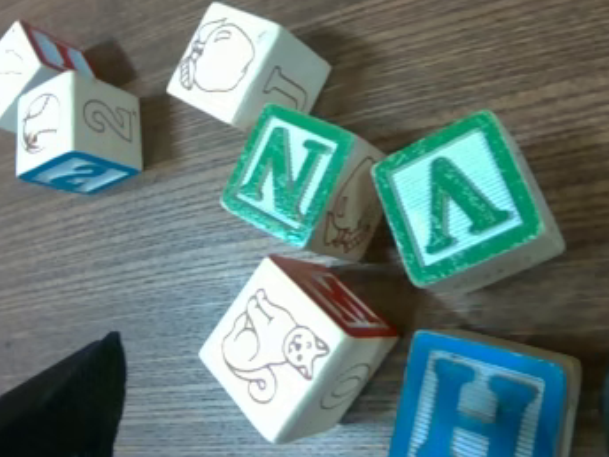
Laterally, the cat cube seen at [248, 66] lies away from the gripper tips by 3.1 centimeters to the left.
Laterally, the blue-sided cube seen at [493, 390] lies away from the gripper tips by 2.4 centimeters to the right.
To point straight at the blue-sided cube seen at [493, 390], the robot's hand shifts in its camera picture down.
In the wrist camera image, the vertical offset of the cat cube seen at [248, 66] from the gripper's pointing line is 3.0 centimeters up.
Only counting the approach direction, the cat cube seen at [248, 66] is forward of the fingertip plane by 7.8 centimeters.
